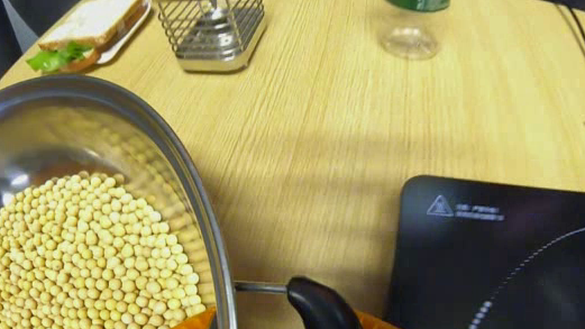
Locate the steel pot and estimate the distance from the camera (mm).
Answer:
(49, 128), 178 mm

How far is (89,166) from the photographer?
195 mm

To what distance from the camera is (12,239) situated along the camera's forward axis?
0.175m

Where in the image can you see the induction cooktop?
(555, 285)

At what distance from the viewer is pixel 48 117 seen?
0.170 m

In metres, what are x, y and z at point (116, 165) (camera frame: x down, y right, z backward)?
(-0.001, -0.097, -0.189)

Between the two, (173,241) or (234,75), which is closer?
(173,241)

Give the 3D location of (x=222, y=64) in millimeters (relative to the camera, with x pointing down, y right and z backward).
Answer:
(-103, -61, -317)

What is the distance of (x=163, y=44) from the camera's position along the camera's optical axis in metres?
0.375

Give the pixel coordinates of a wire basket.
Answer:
(209,16)

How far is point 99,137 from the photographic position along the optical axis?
177 millimetres

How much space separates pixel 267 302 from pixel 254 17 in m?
0.300

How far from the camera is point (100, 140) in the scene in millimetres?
179

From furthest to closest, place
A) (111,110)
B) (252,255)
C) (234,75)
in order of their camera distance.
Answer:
(234,75)
(252,255)
(111,110)

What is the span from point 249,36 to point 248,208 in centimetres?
19.8

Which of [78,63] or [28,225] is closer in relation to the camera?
[28,225]

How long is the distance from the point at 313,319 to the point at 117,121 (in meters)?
0.125

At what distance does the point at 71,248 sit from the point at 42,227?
0.031 m

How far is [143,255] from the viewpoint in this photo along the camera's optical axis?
6.73 inches

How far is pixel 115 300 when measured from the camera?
0.510 ft

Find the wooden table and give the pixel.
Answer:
(329,96)
